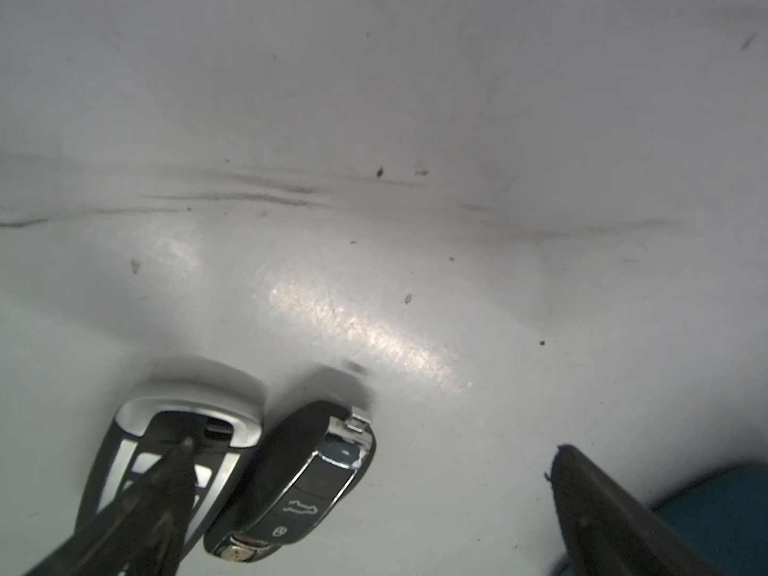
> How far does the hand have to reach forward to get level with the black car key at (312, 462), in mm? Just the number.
7
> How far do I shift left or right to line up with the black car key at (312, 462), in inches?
0.6 to the left
